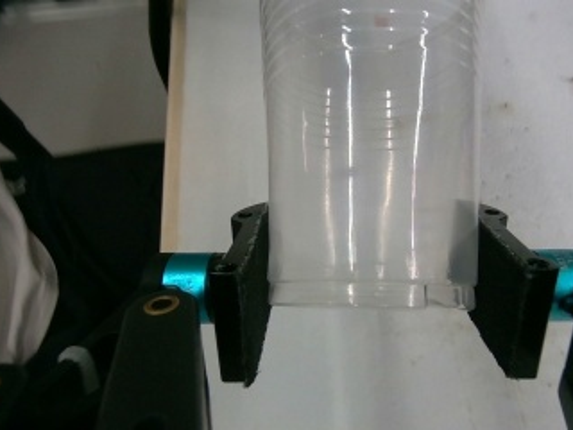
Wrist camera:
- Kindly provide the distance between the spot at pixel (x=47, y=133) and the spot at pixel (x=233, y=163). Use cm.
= 110.0
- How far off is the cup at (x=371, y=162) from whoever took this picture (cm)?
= 7.9
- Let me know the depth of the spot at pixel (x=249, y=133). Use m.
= 0.256
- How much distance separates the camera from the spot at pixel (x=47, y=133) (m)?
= 1.133
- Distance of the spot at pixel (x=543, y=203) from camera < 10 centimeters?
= No
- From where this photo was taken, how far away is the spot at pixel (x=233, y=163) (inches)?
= 9.8
